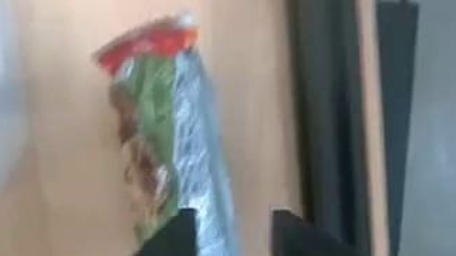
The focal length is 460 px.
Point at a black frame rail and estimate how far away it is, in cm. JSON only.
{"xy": [324, 78], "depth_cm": 16.1}
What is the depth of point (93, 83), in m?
0.163
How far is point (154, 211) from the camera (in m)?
0.150
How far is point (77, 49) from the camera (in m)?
0.162
